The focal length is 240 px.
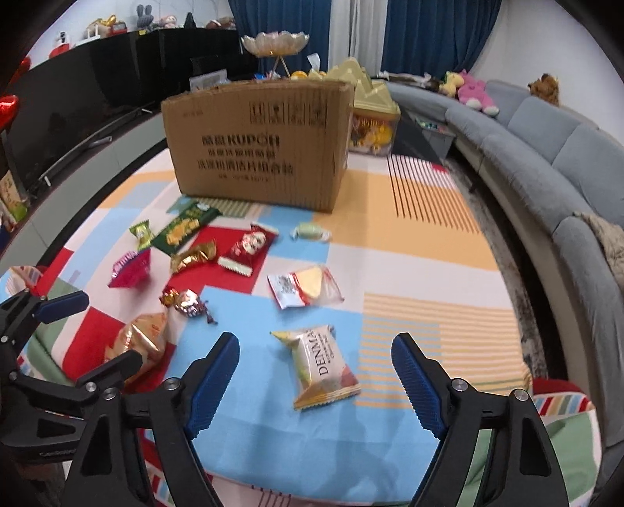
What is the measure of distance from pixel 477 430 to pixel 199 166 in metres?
0.346

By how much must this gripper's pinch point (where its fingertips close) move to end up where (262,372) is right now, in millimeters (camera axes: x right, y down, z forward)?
(-41, 42, 37)

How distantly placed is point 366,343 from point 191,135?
0.295 metres

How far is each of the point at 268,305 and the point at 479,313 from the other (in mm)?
209

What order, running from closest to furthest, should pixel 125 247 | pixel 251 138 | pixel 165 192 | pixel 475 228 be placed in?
pixel 251 138, pixel 125 247, pixel 475 228, pixel 165 192

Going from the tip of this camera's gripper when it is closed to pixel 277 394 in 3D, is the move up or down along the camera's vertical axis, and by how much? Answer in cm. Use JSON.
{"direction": "down", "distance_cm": 5.4}

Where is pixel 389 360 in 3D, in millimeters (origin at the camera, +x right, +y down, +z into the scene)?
(58, 72, 175)

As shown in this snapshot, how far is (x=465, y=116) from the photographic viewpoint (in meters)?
1.082

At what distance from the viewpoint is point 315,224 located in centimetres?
27.7

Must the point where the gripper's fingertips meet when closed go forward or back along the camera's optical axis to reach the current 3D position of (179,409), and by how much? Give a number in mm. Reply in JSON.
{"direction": "back", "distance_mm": 69}

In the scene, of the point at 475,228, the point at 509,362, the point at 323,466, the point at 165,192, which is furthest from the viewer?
the point at 165,192

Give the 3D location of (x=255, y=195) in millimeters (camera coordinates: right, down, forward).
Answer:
(-76, -93, 288)

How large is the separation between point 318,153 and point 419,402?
22.8 cm

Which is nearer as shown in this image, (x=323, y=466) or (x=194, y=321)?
(x=323, y=466)

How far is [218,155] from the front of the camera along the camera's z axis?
0.248 meters

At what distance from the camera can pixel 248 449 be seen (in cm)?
12.6

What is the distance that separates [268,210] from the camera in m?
0.293

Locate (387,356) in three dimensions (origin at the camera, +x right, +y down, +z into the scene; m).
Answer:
(0.057, 0.070, 0.176)

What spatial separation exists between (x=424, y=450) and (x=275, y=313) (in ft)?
0.542

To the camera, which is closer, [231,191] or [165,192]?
[231,191]

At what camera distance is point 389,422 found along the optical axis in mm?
141

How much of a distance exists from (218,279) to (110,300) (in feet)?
0.462

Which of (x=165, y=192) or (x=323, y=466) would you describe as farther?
(x=165, y=192)

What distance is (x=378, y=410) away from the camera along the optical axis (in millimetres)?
148

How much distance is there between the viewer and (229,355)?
100mm

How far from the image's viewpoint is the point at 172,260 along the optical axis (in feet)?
0.751

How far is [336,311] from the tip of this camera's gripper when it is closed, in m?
0.077
